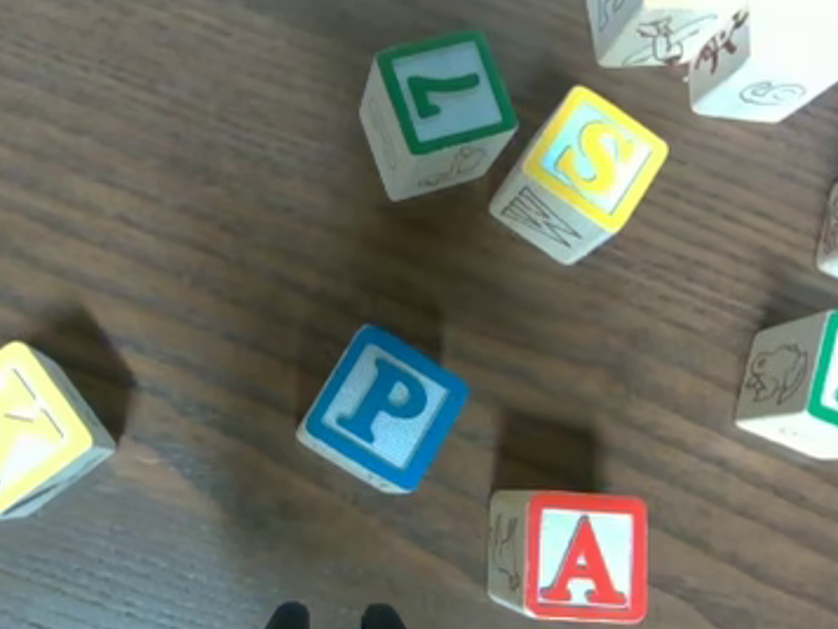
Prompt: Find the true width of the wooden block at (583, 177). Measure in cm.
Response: ~3.0cm

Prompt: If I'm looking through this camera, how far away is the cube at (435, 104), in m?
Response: ~0.192m

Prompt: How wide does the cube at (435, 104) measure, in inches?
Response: ~1.5in

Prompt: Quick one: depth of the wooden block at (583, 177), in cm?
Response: ~19.3cm

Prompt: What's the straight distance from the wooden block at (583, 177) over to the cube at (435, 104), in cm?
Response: ~4.2cm

